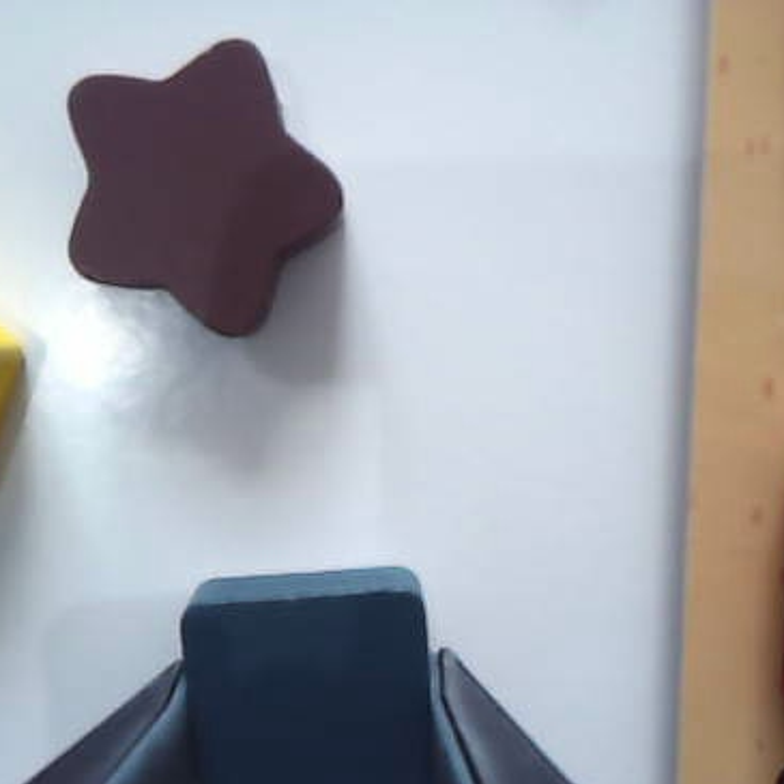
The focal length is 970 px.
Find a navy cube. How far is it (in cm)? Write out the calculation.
Location: (308, 664)
Opposite edges: (190, 705), (428, 690)
Span in the image = √((428 - 190)² + (705 - 690)²) = 238 px
Actual span ≈ 2.9 cm
Depth = focal length × actual span / span in the image = 970 × 2.9 / 238 = 11.8 cm
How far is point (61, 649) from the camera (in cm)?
14.6
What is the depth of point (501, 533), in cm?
14.4
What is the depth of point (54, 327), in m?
0.138
